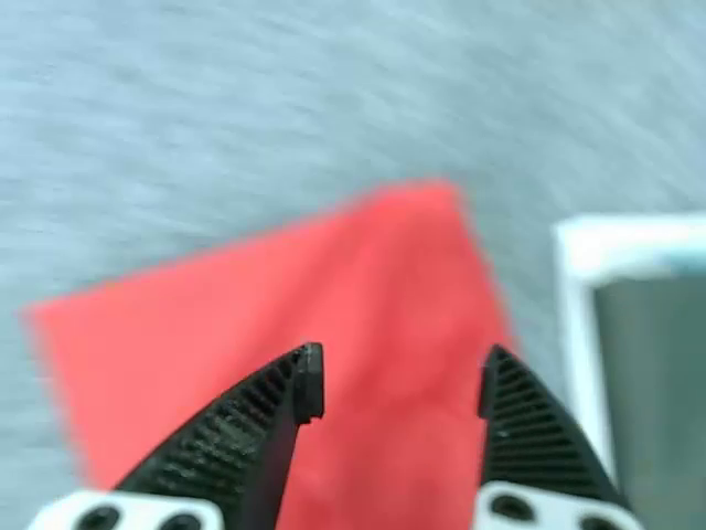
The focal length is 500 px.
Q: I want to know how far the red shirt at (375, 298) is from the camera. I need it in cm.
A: roughly 22 cm
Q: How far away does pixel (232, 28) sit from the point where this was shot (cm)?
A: roughly 21 cm
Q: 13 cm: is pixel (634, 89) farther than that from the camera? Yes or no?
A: yes
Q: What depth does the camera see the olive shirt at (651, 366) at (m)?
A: roughly 0.21 m
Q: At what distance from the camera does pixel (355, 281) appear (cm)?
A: roughly 22 cm
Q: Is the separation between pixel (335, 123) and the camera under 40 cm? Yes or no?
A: yes
